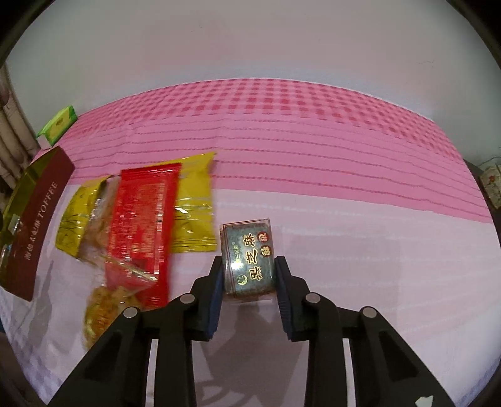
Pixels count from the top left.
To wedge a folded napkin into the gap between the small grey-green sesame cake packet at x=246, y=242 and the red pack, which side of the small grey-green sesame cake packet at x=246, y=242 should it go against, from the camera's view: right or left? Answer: Left
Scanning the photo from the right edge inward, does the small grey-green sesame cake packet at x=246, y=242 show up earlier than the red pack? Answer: Yes
